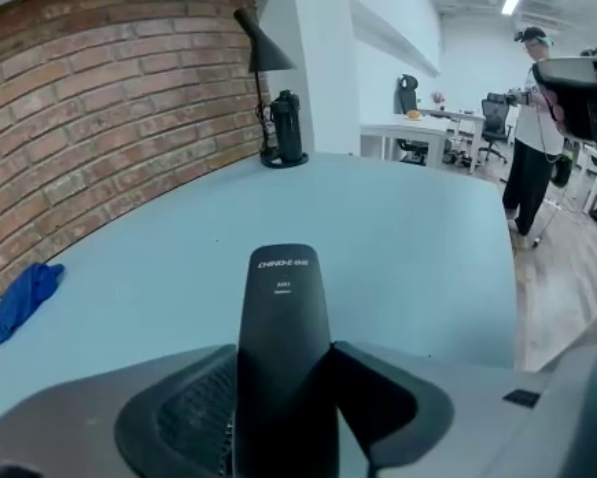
depth of the slim black plastic telephone handset at x=283, y=304
Roughly is fine.
Answer:
~112 mm
Of the spot at x=306, y=289 and the spot at x=439, y=76, is the latter farther from the camera? Answer yes or no.
Answer:
Yes
Which object, the spot at x=435, y=192 or the spot at x=402, y=89, has more distance to the camera?
Answer:
The spot at x=402, y=89
whether the spot at x=183, y=161 is farther from the viewer than the spot at x=369, y=140
Answer yes or no.
Answer:
No
Tell me how far it is between the spot at x=155, y=105 and the slim black plastic telephone handset at x=283, y=304. Roughly is fine.
Answer:
~662 mm
What depth would a depth sensor at the camera report for the spot at x=155, y=105? Roughly is fine.
Answer:
~447 mm
